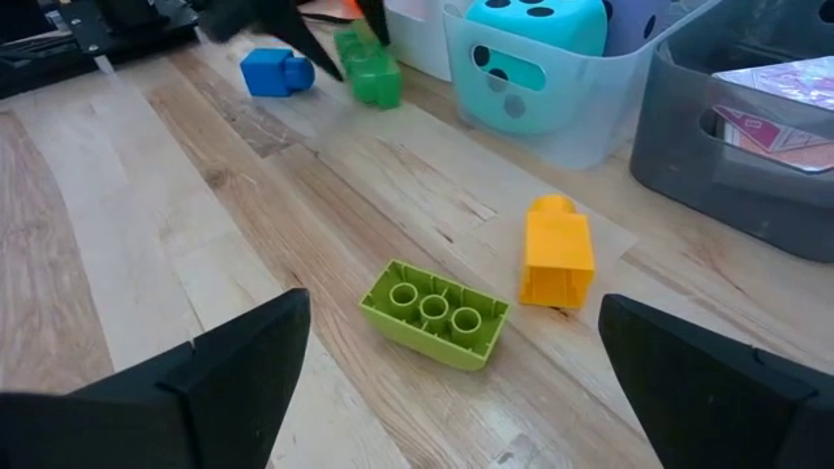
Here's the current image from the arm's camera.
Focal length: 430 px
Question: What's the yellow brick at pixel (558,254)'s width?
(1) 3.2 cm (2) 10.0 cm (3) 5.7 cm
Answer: (1) 3.2 cm

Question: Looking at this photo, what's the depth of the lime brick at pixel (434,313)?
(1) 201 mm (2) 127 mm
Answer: (1) 201 mm

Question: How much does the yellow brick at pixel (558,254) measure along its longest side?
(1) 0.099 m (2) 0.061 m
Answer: (2) 0.061 m

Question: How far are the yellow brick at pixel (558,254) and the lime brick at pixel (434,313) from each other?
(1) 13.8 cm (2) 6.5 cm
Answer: (2) 6.5 cm

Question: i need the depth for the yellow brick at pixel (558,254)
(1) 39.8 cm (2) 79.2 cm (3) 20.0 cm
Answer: (3) 20.0 cm

